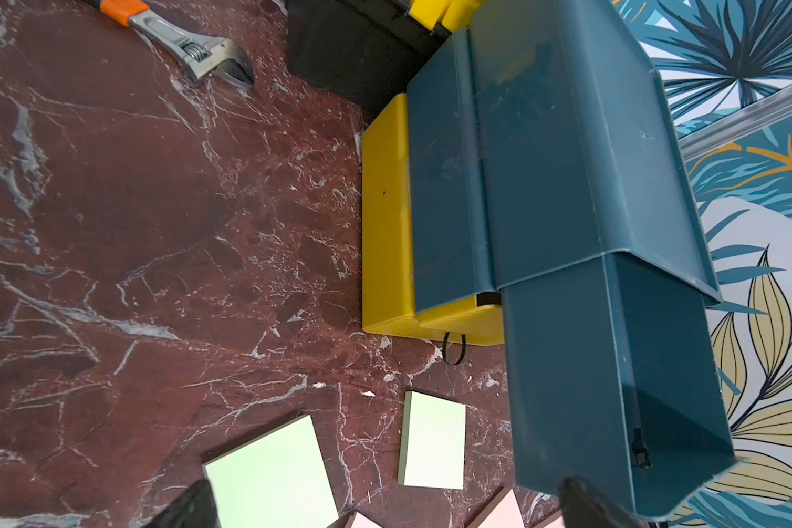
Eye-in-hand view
Does the green sticky note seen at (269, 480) come after or before the image centre in a left-to-right scan? Answer: before
Is a rightward sweep from the image centre the one that risks meeting the green sticky note? Answer: no
